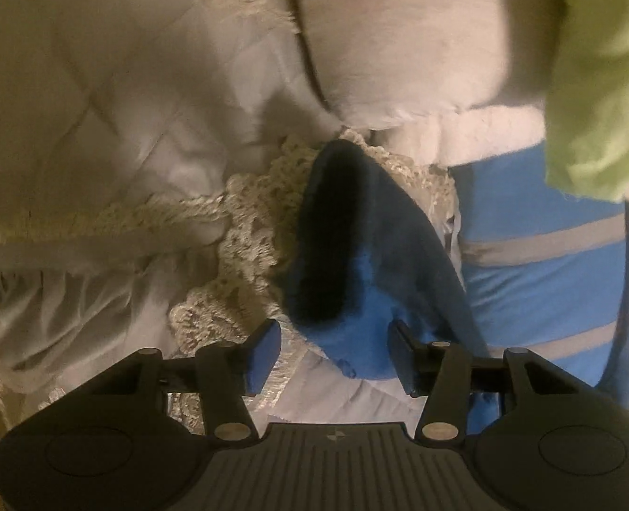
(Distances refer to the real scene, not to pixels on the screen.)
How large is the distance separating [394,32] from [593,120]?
0.398 ft

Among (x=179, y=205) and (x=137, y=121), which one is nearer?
(x=137, y=121)

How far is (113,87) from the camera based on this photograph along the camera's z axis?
123mm

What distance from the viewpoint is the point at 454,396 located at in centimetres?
6.8

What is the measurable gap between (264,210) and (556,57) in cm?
20.0

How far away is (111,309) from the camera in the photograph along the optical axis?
0.420 feet

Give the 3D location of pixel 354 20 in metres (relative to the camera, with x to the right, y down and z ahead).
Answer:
(0.021, -0.138, 0.171)

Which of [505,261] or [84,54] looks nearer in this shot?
[84,54]

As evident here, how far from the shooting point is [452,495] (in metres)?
0.04

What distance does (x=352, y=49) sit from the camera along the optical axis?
0.18 meters

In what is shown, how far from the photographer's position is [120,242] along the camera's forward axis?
0.442ft

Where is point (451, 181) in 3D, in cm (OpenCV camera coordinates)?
(19.1, -10.3, 45.7)

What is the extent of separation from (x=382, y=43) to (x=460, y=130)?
17.0cm

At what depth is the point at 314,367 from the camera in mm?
192

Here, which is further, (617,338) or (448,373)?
(617,338)

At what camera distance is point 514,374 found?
71 millimetres

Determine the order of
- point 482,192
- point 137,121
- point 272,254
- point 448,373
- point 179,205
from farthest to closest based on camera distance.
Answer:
point 482,192, point 272,254, point 179,205, point 137,121, point 448,373

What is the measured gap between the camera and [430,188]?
0.41m

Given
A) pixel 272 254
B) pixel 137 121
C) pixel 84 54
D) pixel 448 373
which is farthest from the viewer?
pixel 272 254

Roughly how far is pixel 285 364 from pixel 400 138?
9.72 inches

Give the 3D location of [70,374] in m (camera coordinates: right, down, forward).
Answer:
(-0.101, 0.049, 0.113)

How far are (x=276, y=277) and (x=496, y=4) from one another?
0.653 feet
